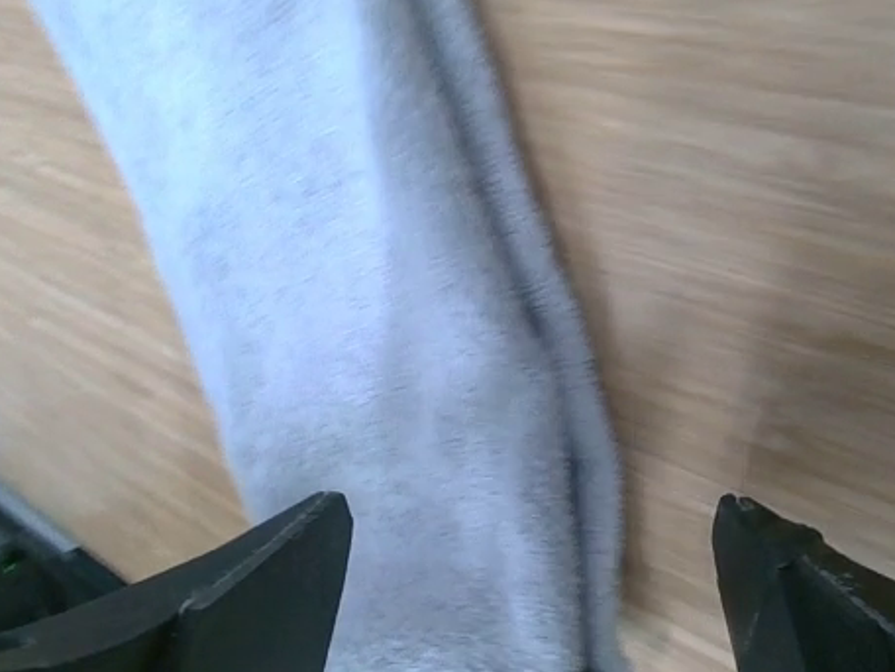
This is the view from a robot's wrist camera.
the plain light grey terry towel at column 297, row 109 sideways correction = 2.1 inches left.
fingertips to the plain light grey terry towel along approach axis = 3.4 inches.
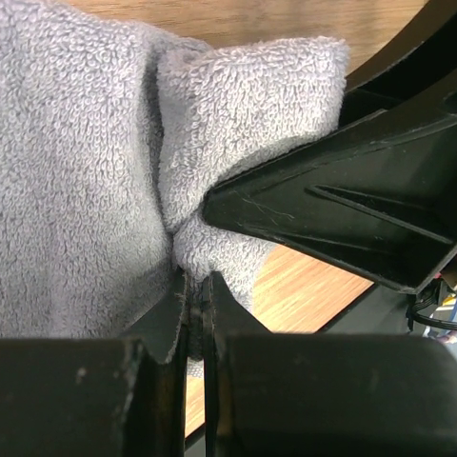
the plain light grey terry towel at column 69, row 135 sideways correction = 1.5 inches left.
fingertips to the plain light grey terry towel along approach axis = 0.5 inches.
